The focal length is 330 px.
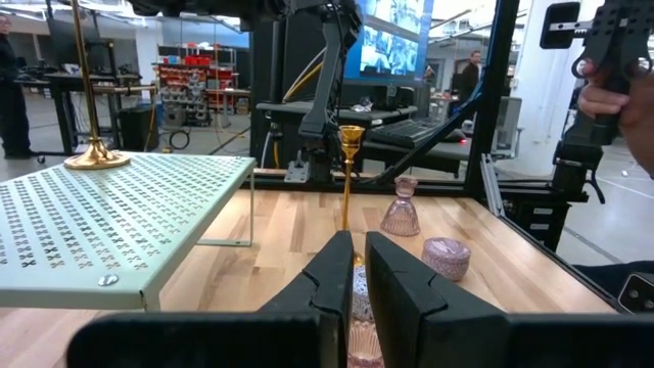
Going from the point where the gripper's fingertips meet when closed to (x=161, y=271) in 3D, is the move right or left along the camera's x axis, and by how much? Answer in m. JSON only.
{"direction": "left", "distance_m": 0.109}

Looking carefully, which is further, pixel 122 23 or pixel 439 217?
pixel 122 23

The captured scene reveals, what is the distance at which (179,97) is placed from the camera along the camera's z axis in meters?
3.600

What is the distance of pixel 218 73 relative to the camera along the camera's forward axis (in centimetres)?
362.2

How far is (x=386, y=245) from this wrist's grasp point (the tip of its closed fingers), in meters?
0.019

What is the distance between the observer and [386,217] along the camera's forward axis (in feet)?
1.755

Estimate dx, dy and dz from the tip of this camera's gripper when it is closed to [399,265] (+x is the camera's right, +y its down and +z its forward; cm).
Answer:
(0.6, 0.0, -3.0)

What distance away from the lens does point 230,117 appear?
3.881m

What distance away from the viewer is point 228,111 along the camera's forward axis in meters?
3.848

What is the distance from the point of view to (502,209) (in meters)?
0.604

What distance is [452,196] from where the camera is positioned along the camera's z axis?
69.1 centimetres

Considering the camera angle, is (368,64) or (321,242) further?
(368,64)

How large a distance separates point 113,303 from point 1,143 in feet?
12.091

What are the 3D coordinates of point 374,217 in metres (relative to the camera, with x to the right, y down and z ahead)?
(0.078, 0.052, 0.578)

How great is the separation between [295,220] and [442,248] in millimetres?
239

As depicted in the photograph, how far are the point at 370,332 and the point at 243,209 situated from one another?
0.341 meters

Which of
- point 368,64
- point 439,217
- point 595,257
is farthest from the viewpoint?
point 595,257

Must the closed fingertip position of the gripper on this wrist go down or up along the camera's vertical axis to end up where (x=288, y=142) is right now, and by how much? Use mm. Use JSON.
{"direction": "up", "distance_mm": 131}

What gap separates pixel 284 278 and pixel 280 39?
0.811 m

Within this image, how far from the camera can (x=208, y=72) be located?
3632 mm

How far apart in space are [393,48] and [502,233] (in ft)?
2.597

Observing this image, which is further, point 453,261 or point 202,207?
point 453,261

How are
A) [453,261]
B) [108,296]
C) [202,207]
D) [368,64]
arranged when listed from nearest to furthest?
[108,296] < [202,207] < [453,261] < [368,64]

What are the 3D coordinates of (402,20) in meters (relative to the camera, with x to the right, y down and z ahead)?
(0.244, -0.563, 1.113)

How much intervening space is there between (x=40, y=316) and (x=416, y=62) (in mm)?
1243

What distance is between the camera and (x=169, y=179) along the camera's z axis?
33.7 centimetres

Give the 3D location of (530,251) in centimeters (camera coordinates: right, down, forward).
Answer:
(29.7, 9.5, 48.5)
